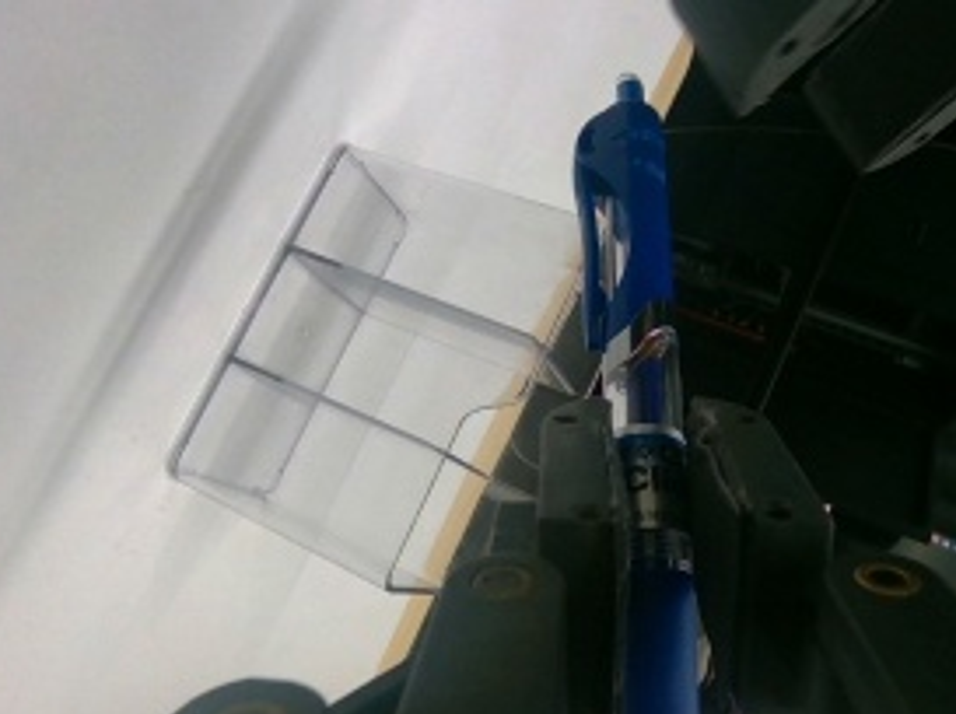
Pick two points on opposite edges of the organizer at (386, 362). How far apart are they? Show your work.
Real size ≈ 12.4 cm
Edge pixels: (308, 549), (496, 189)
Apparent size = √((496 − 308)² + (549 − 189)²) = 406 px
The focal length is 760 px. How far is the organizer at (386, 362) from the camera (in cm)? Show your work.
Depth = focal length × real size ÷ apparent size = 760 × 12.4 ÷ 406 = 23.2 cm
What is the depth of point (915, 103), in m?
0.14
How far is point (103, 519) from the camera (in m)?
0.23
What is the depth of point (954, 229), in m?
2.05
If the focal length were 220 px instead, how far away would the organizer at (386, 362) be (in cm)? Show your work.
Depth = focal length × real size ÷ apparent size = 220 × 12.4 ÷ 406 = 6.7 cm
